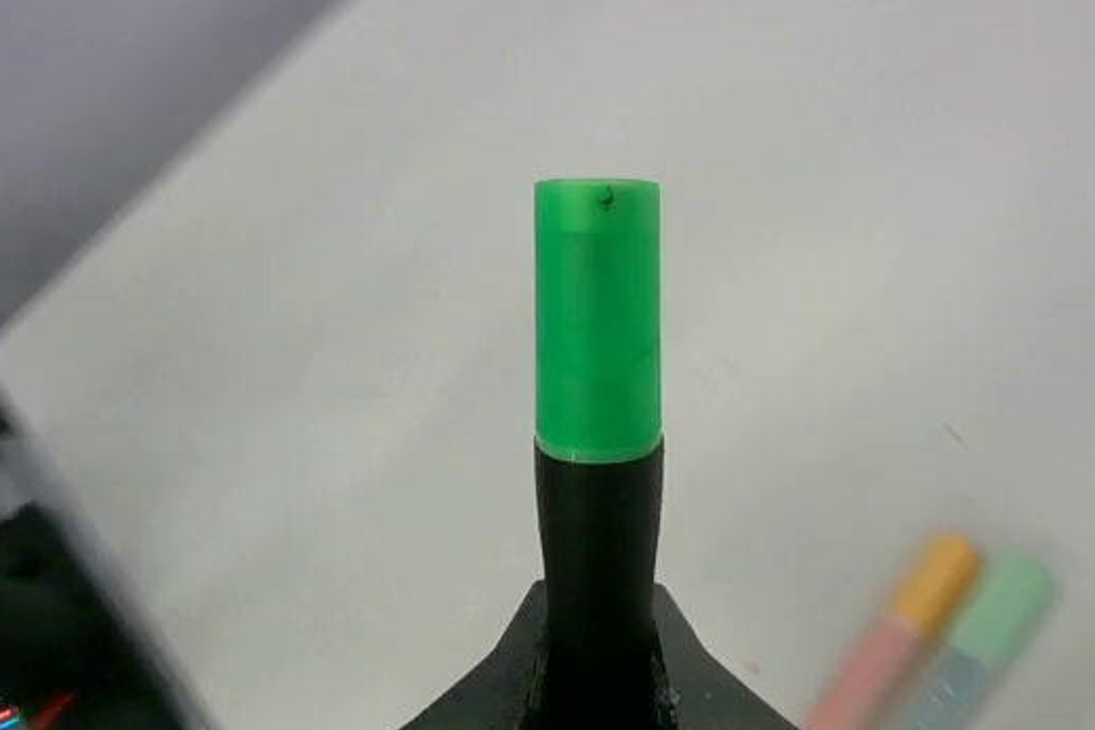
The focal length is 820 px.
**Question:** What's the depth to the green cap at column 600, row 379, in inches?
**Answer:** 3.6

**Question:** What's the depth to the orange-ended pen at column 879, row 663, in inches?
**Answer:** 12.8

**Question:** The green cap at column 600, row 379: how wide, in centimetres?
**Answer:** 1.4

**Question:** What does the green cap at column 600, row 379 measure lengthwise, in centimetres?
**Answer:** 3.1

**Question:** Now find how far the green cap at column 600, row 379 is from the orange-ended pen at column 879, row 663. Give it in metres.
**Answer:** 0.270

